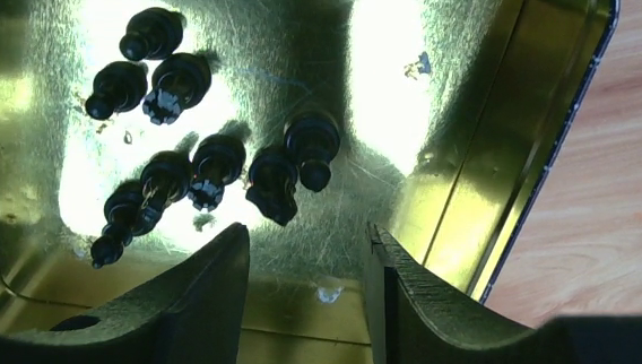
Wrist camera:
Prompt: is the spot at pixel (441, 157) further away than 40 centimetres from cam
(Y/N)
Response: N.

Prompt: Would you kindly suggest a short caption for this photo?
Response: Black chess pieces scattered in a gold-coloured tin beneath a gripper.

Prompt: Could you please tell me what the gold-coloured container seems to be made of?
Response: It seems to be made of thin, shiny metal.

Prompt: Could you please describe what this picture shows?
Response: Looking down past two dark gripper fingers, the picture shows several black chess pieces lying in a shiny gold-coloured metal tin, with a light wood-grain surface visible at the right.

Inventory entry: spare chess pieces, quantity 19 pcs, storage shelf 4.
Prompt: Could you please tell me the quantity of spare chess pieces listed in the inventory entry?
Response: The listed quantity is 19 pcs.

